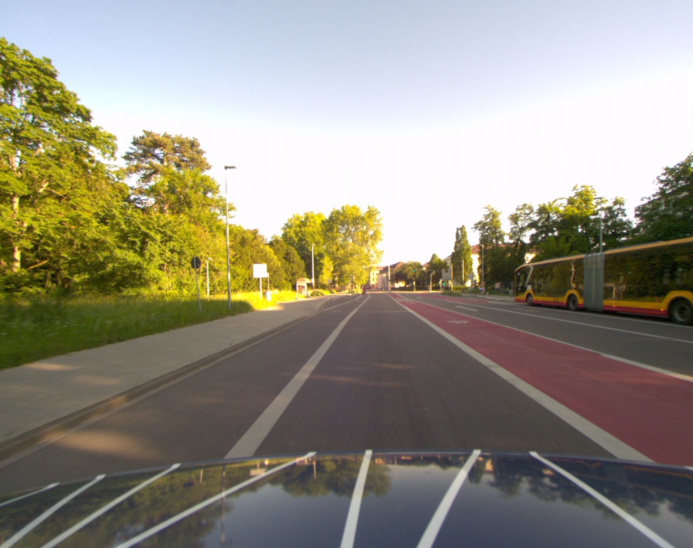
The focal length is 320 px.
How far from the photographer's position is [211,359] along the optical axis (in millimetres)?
7581

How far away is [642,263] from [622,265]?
52.5 inches

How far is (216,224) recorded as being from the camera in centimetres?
4037

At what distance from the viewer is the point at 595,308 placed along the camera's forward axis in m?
15.6

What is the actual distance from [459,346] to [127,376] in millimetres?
7453

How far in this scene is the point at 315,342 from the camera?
32.4ft

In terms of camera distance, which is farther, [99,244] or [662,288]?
[99,244]

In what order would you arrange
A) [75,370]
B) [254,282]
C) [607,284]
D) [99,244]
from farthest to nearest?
[254,282]
[99,244]
[607,284]
[75,370]

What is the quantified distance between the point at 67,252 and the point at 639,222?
71.4m

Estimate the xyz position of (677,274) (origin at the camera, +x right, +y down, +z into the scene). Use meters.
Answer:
(15.20, 0.00, 13.62)

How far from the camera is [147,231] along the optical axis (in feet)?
91.5

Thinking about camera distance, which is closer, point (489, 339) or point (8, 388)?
point (8, 388)

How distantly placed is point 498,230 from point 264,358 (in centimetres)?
6214

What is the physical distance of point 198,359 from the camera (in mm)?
7836

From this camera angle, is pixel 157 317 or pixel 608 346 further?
pixel 157 317

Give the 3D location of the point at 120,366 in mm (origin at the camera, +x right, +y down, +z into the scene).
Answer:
(-4874, 2017, 7233)

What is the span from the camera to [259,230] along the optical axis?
8112 cm

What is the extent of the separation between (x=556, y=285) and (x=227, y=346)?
23.1m

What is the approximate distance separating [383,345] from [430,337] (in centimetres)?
173

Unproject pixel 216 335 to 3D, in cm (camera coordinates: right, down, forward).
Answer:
(-449, 218, 1150)

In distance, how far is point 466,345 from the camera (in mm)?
8279

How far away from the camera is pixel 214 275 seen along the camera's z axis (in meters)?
34.3

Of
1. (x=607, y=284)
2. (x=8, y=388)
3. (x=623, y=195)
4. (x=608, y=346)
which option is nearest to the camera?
(x=8, y=388)
